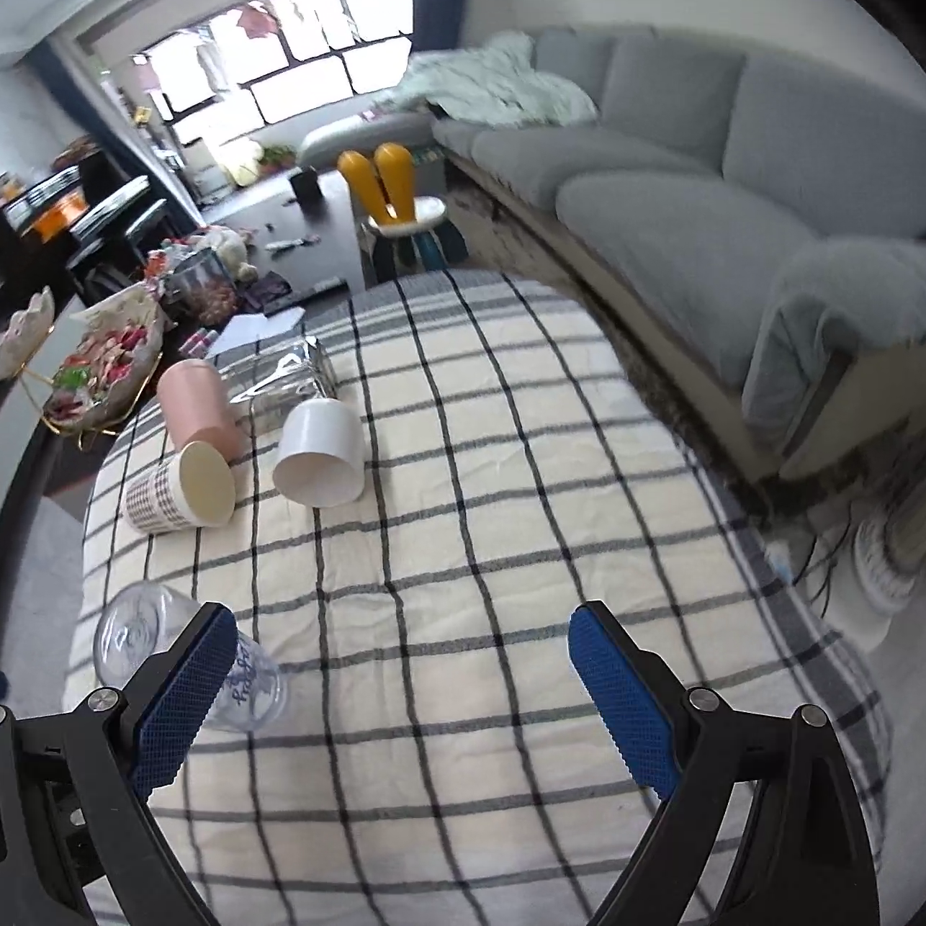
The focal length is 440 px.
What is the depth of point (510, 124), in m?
1.236
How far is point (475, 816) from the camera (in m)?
0.197
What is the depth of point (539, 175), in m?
0.916
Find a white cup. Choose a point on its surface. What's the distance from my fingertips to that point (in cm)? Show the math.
Where the fingertips would meet: pixel (406, 606), depth: about 12.9 cm
White cup: pixel (317, 472), depth: about 31.3 cm
Ahead = object depth - fingertip depth = 31.3 - 12.9 = 18.4 cm
Right of the fingertips: about -6.2 cm
Down from the fingertips: about -4.5 cm
Distance = sqrt(ahead^2 + right^2 + down^2) = sqrt(18.4^2 + (-6.2)^2 + (-4.5)^2) = 19.9 cm
